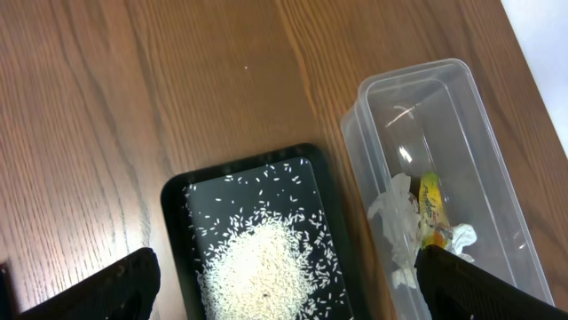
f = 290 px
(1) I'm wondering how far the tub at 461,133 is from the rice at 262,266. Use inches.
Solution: approx. 11.1 in
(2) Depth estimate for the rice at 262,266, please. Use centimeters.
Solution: approx. 34.2 cm
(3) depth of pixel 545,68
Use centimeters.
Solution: approx. 42.4 cm
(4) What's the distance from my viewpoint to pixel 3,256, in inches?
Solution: approx. 12.2 in
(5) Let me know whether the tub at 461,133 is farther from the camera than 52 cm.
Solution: no
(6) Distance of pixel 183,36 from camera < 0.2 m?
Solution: no
